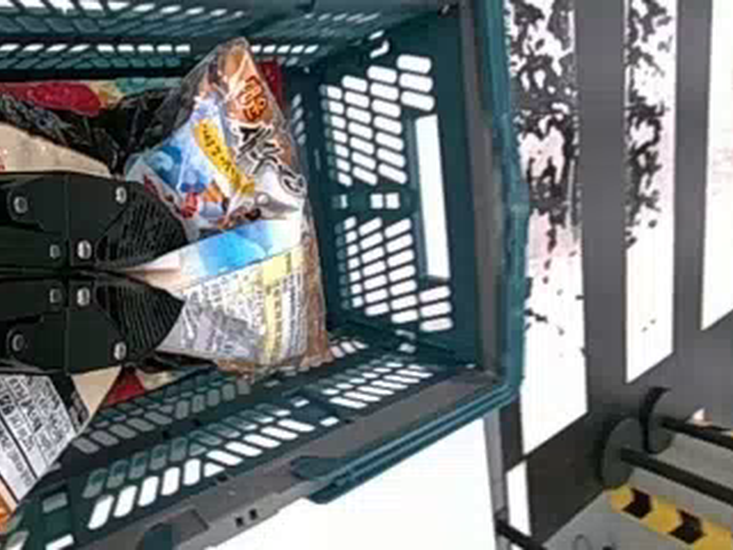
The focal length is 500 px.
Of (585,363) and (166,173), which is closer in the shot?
(166,173)

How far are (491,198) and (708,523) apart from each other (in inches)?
96.90

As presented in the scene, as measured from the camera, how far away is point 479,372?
0.328m

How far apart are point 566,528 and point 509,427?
28.30 inches

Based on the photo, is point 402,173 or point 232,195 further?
point 402,173

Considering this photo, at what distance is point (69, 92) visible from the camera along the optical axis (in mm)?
250

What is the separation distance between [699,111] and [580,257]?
110.2cm

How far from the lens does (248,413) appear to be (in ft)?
0.938

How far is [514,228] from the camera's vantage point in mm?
290

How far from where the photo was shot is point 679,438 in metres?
2.576

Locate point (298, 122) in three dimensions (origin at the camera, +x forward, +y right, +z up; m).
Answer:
(0.375, -0.052, 0.116)

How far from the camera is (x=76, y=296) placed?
16.4 centimetres

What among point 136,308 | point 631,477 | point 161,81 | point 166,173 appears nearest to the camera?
point 136,308

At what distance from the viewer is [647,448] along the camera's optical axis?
2.453 m

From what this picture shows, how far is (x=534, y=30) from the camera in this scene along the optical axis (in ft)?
5.422

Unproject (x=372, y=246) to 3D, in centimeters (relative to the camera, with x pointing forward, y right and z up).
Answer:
(36.8, 0.4, 2.1)

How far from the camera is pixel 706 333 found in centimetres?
275.7

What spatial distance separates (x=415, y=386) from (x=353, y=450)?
0.261ft

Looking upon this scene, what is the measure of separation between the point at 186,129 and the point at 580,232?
6.309ft

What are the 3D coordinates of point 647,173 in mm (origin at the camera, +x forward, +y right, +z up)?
(2174, 1190, 435)

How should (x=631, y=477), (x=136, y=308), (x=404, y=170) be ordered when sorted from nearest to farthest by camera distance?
1. (x=136, y=308)
2. (x=404, y=170)
3. (x=631, y=477)

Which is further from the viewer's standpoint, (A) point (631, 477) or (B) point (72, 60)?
(A) point (631, 477)

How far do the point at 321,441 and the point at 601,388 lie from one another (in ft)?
7.271
